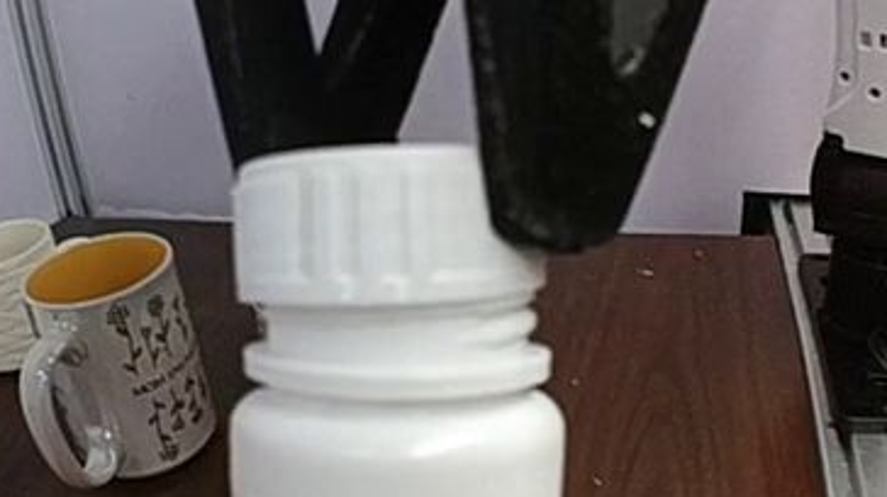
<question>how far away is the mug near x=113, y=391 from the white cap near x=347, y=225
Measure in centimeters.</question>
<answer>37.9 centimeters.</answer>
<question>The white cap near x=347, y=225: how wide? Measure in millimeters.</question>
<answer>12 millimeters.</answer>
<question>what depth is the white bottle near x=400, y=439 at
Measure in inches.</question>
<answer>2.5 inches.</answer>
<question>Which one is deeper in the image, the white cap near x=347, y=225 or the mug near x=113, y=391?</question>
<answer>The mug.</answer>
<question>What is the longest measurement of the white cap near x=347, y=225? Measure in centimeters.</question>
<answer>2.2 centimeters.</answer>
